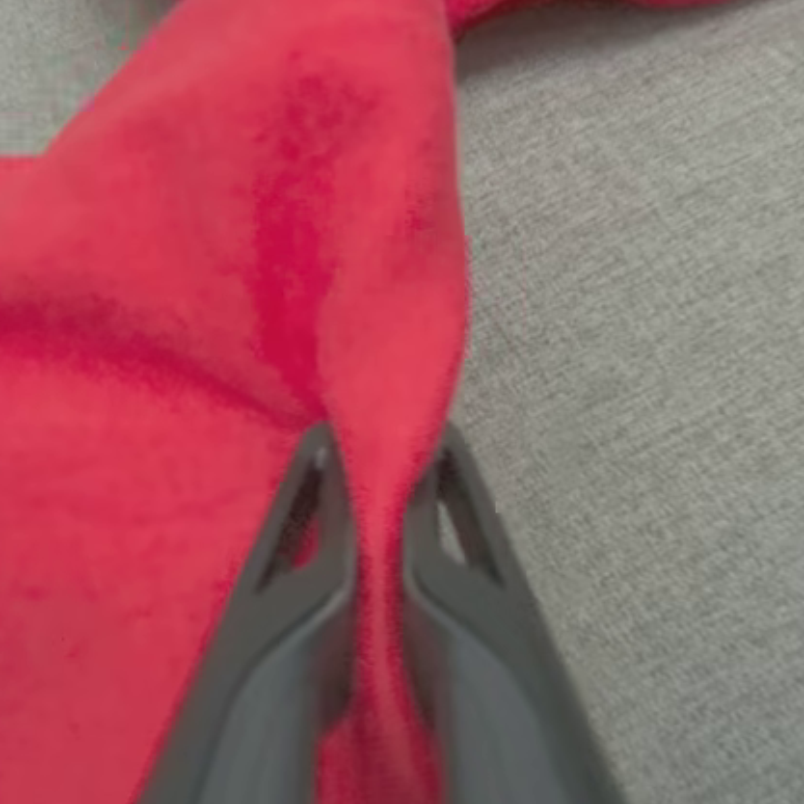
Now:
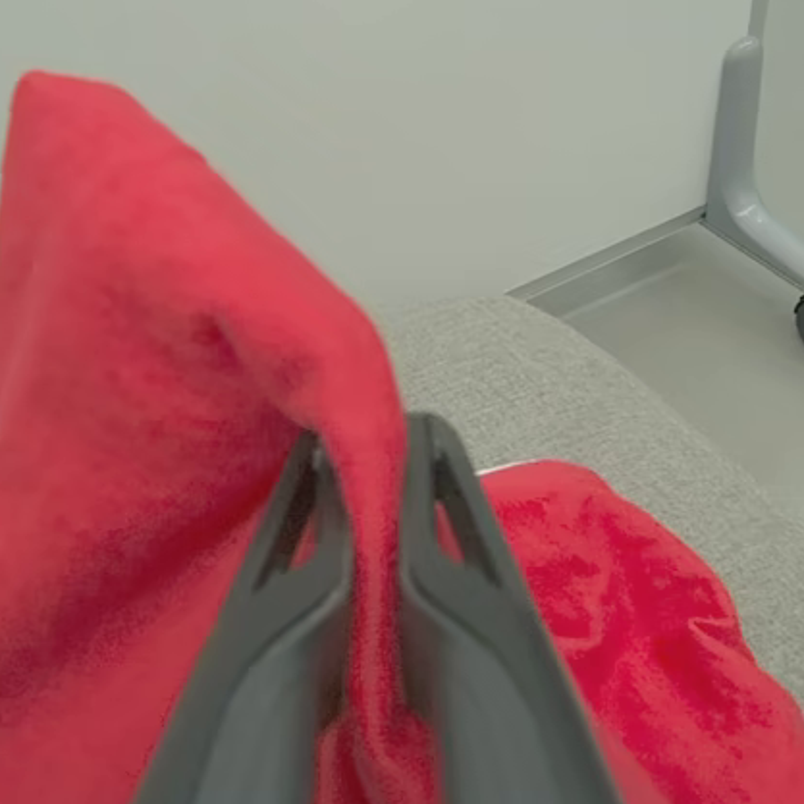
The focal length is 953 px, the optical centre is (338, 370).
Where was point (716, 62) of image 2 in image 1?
out of view
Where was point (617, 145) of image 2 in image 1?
out of view
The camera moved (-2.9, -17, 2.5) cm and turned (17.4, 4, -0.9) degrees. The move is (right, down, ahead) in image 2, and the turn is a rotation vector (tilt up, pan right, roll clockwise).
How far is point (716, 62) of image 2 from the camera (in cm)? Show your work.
In image 1: out of view, so can't triangulate
Depth by eye ~ 86.6 cm
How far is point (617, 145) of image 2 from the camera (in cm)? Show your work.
In image 1: out of view, so can't triangulate
Depth by eye ~ 86.7 cm
